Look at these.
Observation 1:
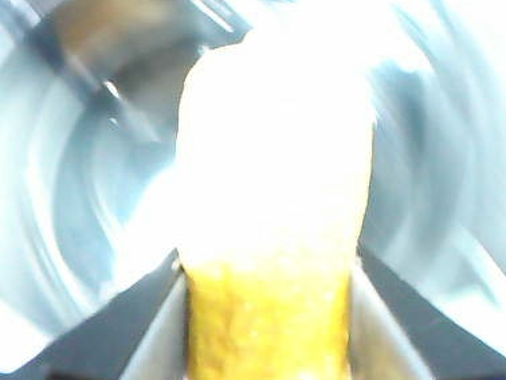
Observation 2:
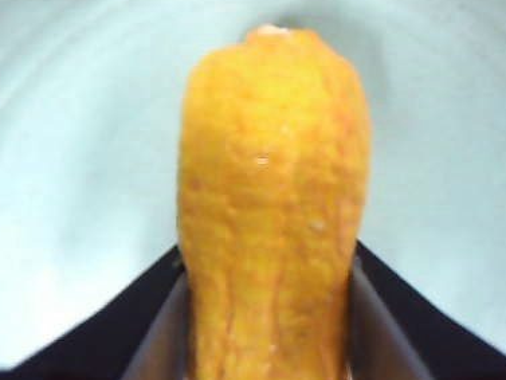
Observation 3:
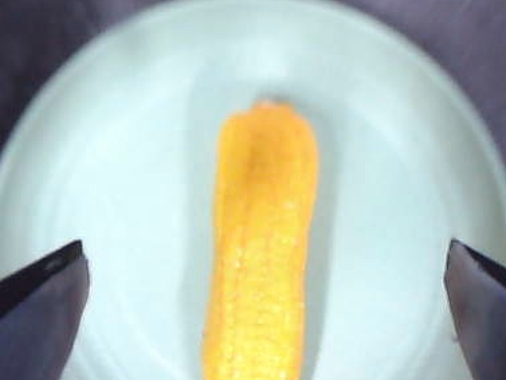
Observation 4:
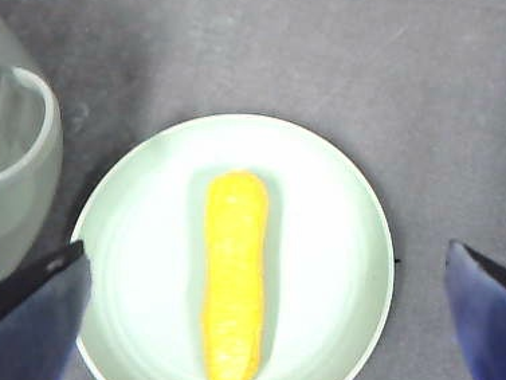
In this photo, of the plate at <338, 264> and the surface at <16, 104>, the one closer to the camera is the surface at <16, 104>.
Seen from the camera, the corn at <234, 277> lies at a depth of 356 millimetres.
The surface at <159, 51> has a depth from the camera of 464 millimetres.
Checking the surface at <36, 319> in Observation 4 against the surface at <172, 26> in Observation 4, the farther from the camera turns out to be the surface at <172, 26> in Observation 4.
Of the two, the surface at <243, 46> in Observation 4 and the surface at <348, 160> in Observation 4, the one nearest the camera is the surface at <348, 160> in Observation 4.
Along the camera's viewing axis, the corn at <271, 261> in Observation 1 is 110 millimetres out.
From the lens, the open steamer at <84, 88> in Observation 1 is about 333 millimetres away.
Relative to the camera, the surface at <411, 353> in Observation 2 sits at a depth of 88 millimetres.
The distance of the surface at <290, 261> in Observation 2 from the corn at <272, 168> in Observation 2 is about 16 millimetres.
